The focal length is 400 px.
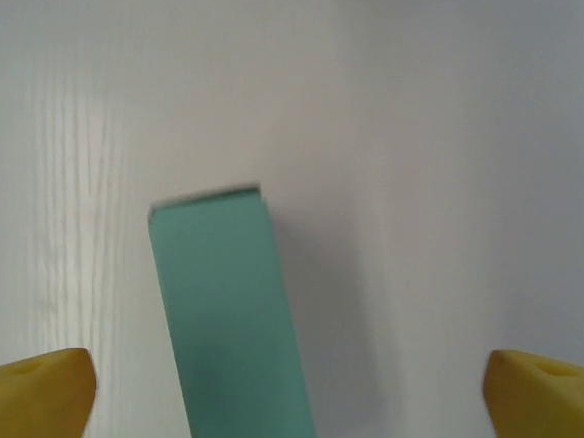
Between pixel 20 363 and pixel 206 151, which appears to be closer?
pixel 20 363

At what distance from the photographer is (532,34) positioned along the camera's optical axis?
0.898ft

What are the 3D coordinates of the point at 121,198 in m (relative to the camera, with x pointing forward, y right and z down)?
(0.238, -0.102, -0.013)

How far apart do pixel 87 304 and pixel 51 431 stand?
6.69 inches

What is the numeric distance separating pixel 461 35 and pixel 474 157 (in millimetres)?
84

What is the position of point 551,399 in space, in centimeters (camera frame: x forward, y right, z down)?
(7.3, 4.7, 3.3)

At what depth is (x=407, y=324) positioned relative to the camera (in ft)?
0.816

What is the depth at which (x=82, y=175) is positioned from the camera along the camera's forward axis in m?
0.237

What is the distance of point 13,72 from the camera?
0.238 meters

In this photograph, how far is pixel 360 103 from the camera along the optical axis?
25.7cm

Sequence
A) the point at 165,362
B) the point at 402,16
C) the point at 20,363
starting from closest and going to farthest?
the point at 20,363
the point at 165,362
the point at 402,16

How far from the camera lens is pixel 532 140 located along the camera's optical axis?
0.877ft

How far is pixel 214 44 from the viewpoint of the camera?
251 mm

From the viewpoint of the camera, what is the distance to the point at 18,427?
0.069 metres

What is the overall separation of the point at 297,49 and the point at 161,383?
0.221 meters

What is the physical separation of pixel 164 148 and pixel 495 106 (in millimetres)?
219

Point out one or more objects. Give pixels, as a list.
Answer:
- box (232, 317)
